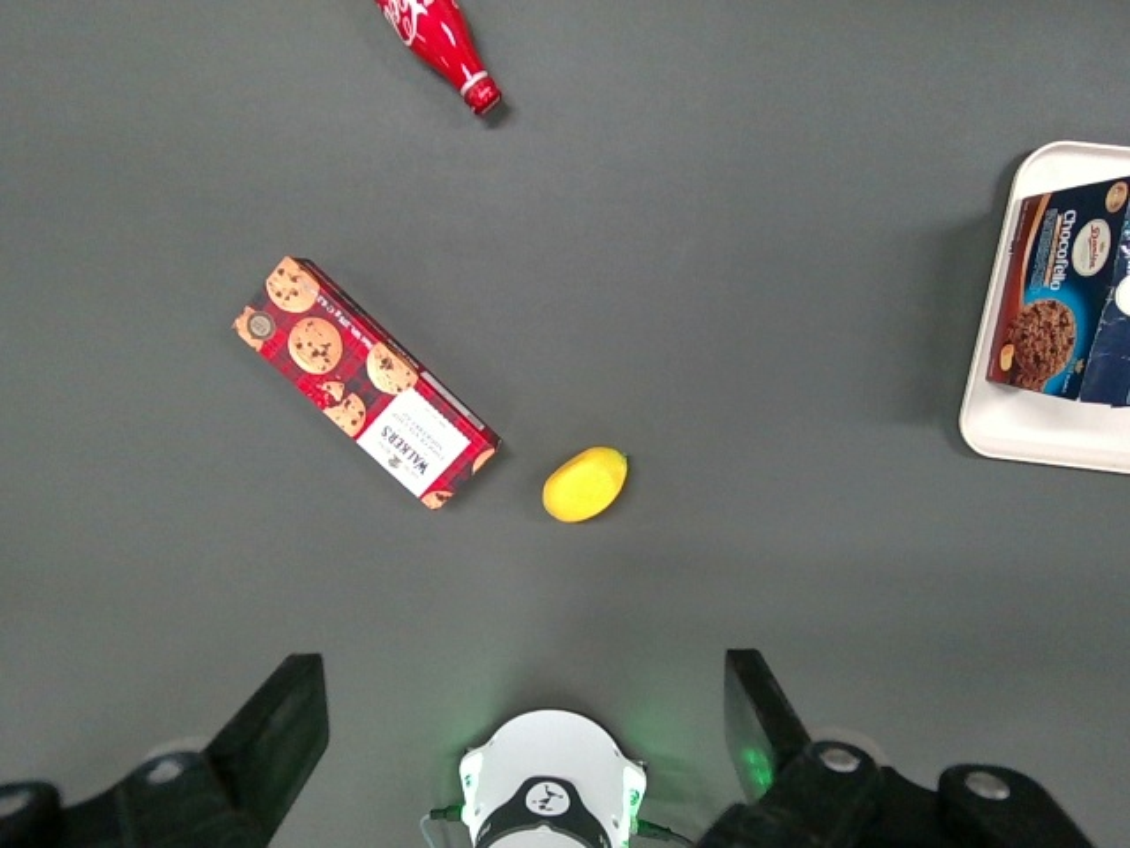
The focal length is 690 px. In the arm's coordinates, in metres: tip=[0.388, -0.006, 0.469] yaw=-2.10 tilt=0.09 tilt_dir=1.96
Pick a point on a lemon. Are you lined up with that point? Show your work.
Lemon: at (587, 484)
Spot straight below the gripper: (580, 370)
Error right in the image ≈ 0.006 m
Error up in the image ≈ -0.091 m
Image right, in the arm's axes = (cos(yaw), sin(yaw)) = (cos(-2.10), sin(-2.10)) = (-0.505, -0.863)
Image up, in the arm's axes = (-sin(yaw), cos(yaw)) = (0.863, -0.505)
Move = error right × image right + error up × image up = 0.006 × (-0.505, -0.863) + (-0.091) × (0.863, -0.505) = (-0.082, 0.041) m
Target = tip + move = (0.388, -0.006) + (-0.082, 0.041) = (0.306, 0.035) m
Distance to move = √((-0.082)² + 0.041²) = 0.092 m
Lined up (within 0.02 m)? 0.092 ≥ 0.02, so no
